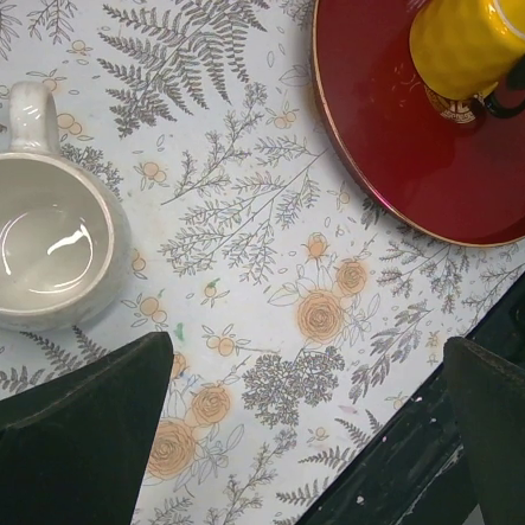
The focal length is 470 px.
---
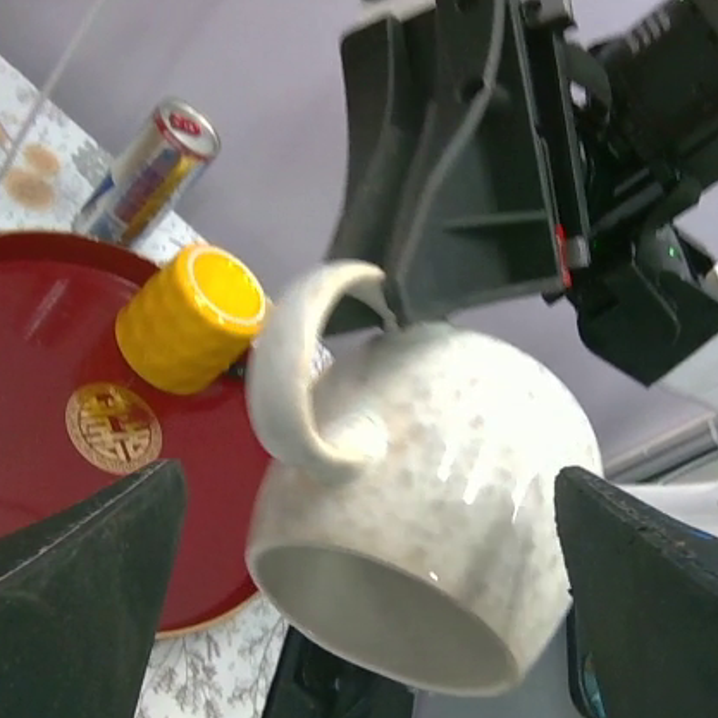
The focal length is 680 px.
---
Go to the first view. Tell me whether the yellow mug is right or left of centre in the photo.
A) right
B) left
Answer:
A
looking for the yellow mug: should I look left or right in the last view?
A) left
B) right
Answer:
A
